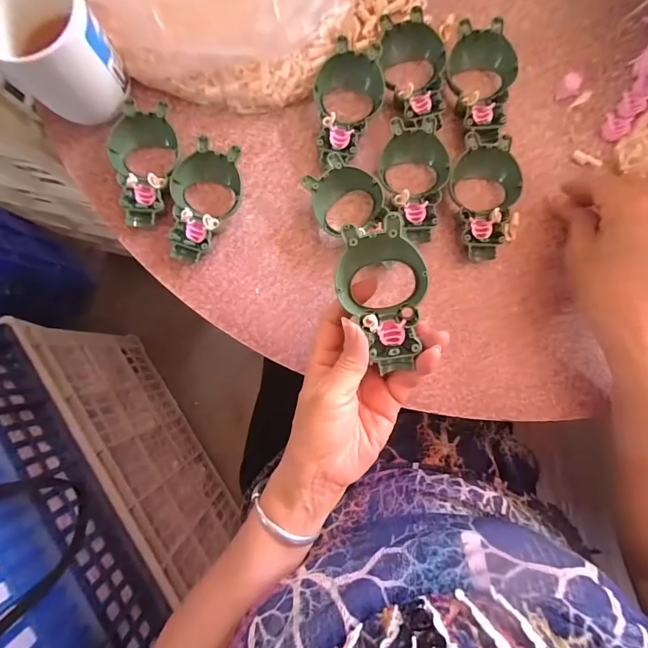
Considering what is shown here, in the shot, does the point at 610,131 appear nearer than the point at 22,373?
Yes

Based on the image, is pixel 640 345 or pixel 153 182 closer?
pixel 640 345

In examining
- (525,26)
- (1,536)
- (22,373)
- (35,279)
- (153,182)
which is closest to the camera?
(153,182)

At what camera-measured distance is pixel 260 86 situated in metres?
0.31

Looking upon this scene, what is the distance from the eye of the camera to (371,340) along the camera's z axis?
245mm

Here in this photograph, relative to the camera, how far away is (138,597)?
22.65 inches

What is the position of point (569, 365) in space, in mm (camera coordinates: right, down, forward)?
(213, 36, 310)

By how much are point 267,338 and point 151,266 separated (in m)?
0.12

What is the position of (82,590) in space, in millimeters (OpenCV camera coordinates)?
(-340, 375, 502)

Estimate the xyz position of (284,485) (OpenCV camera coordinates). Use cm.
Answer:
(-2.9, 11.7, 25.9)

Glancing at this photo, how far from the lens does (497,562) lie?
213mm

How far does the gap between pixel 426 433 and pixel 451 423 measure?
0.110 ft

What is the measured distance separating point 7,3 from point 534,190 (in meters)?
0.43

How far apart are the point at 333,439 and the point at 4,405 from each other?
0.58 meters

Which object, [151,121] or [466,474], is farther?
[466,474]

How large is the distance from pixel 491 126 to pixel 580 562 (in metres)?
0.33

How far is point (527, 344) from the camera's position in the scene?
0.32 m

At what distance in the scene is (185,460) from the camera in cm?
93.6

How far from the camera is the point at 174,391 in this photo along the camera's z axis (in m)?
1.10

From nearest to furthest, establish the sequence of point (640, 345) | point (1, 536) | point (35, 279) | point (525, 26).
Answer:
point (640, 345)
point (525, 26)
point (1, 536)
point (35, 279)

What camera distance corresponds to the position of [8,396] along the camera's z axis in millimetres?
561

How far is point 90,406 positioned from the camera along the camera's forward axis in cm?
71.1

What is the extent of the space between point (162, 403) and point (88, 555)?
18.31 inches
